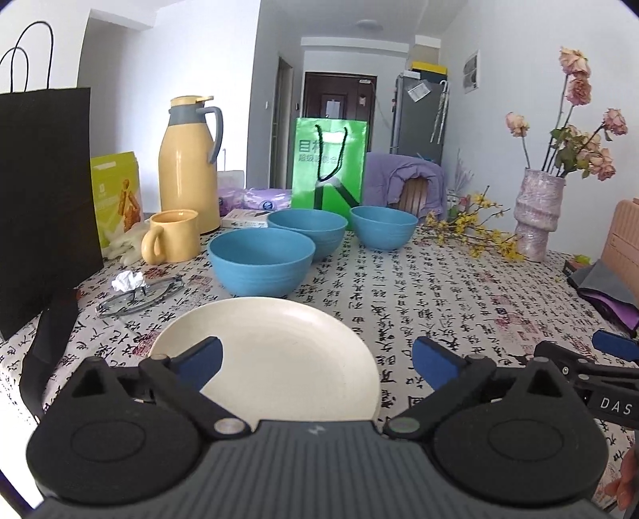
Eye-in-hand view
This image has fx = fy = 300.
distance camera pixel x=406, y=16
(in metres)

From the lens, pixel x=406, y=16 is about 2.53 metres away.

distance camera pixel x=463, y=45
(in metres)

From the lens, pixel x=463, y=45 is about 2.00 metres away.

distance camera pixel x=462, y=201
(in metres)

From the lens, pixel x=462, y=201 is about 2.06 metres away.

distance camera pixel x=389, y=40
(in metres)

From the lens, pixel x=389, y=40 is about 3.47 metres away.

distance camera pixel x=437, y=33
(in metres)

From the lens, pixel x=437, y=33 is about 2.62 metres away.

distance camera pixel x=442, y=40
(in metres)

From the lens, pixel x=442, y=40 is about 2.67 metres away.

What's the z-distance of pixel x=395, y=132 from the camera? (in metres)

The distance between the camera and pixel x=395, y=132 comes out to 2.96 metres.

